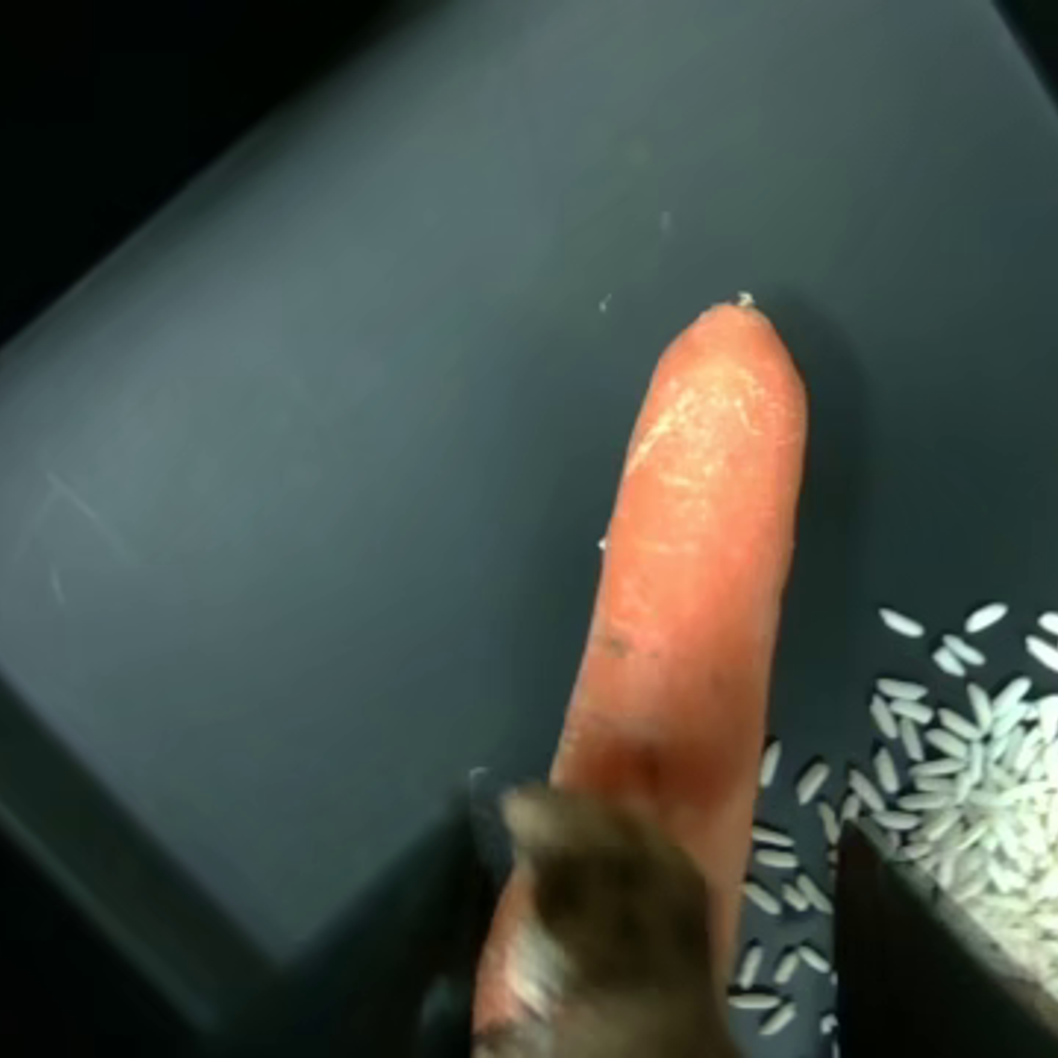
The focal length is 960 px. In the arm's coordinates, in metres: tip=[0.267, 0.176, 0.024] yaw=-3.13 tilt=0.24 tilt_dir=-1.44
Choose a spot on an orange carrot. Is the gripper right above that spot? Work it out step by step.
Orange carrot: at (662, 739)
Going straight down, the gripper lands at: (650, 868)
Offset right in the picture ≈ 0.001 m
Offset up in the picture ≈ 0.014 m
Picture right, in the arm's axes = (cos(yaw), sin(yaw)) = (cos(-3.13), sin(-3.13)) = (-1.000, -0.012)
Picture up, in the arm's axes = (-sin(yaw), cos(yaw)) = (0.012, -1.000)
Move = offset right * picture right + offset up * picture up = 0.001 * (-1.000, -0.012) + 0.014 * (0.012, -1.000) = (-0.001, -0.014) m
Target = tip + move = (0.267, 0.176) + (-0.001, -0.014) = (0.266, 0.162) m
Distance to move = sqrt((-0.001)^2 + (-0.014)^2) = 0.014 m
Lined up (within 0.02 m)? 0.014 < 0.02, so yes
